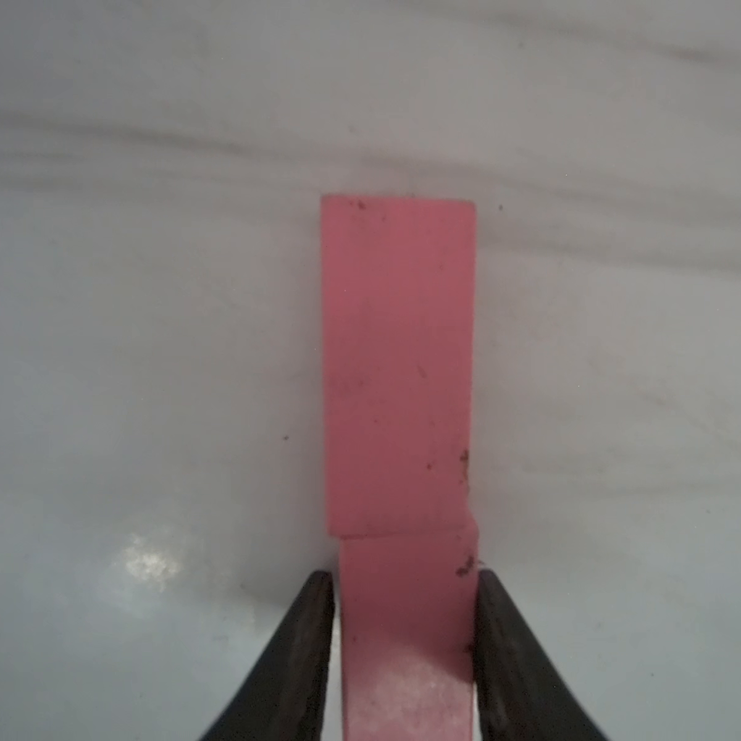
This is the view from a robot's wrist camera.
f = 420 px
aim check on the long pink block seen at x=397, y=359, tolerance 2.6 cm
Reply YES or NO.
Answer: NO
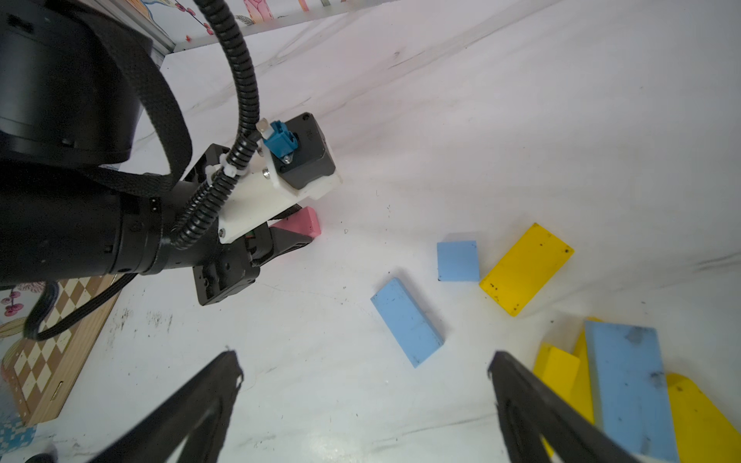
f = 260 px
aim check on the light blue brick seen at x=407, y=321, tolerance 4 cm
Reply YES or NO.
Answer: NO
